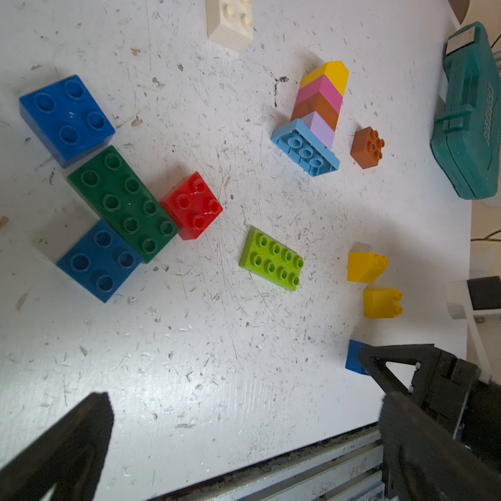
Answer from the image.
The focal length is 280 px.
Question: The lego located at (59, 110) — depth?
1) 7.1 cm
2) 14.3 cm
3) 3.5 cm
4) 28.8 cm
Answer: 2) 14.3 cm

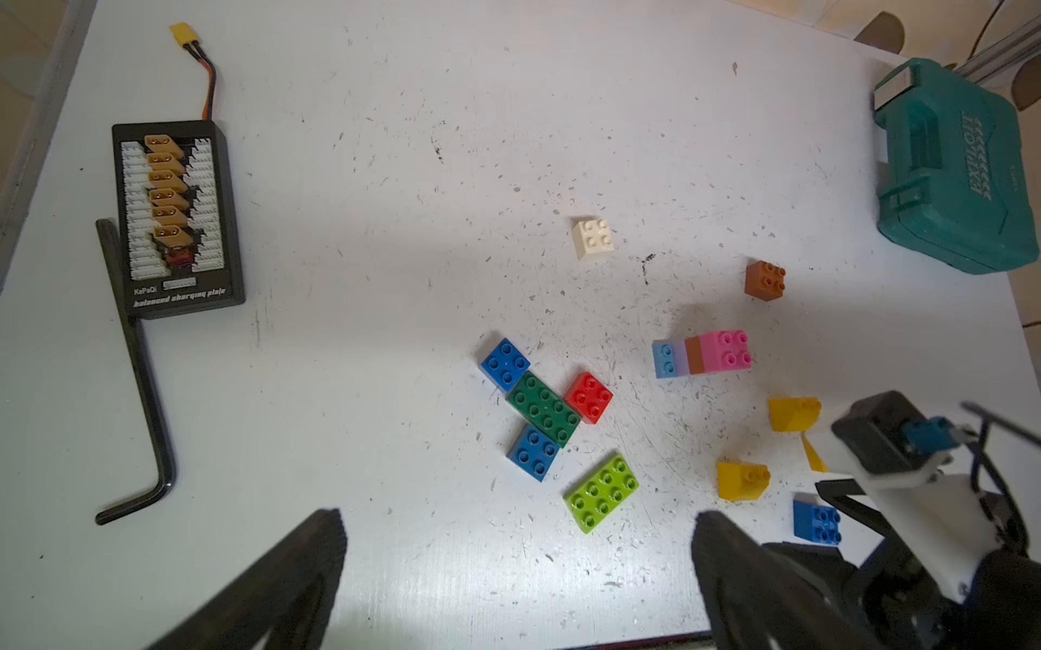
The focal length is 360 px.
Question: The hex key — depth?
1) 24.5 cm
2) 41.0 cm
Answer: 1) 24.5 cm

